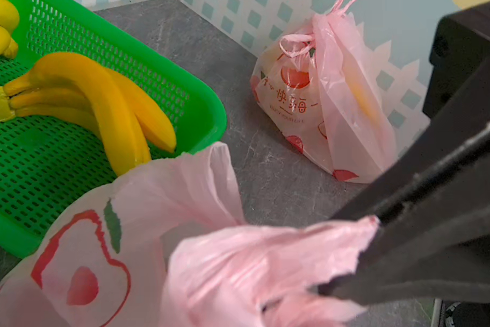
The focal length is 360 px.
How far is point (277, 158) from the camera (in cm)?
55.9
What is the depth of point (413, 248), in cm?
9.0
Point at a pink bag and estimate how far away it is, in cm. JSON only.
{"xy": [312, 82], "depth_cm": 51.9}
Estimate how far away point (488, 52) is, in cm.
11.6
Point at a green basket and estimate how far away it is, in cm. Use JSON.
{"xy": [8, 172], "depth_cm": 37.8}
